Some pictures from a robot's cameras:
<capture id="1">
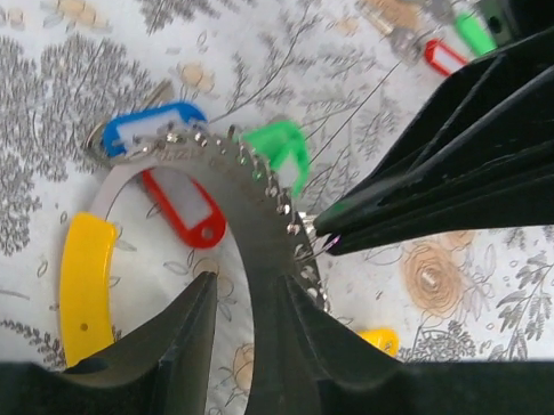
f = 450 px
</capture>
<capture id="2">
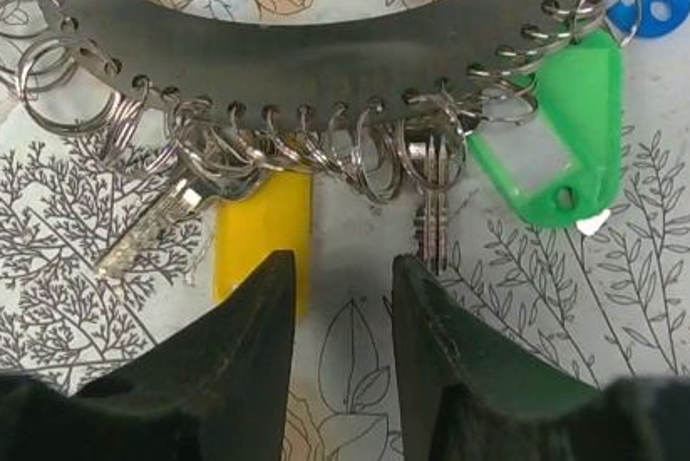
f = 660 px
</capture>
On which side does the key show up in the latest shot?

left

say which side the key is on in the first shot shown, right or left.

right

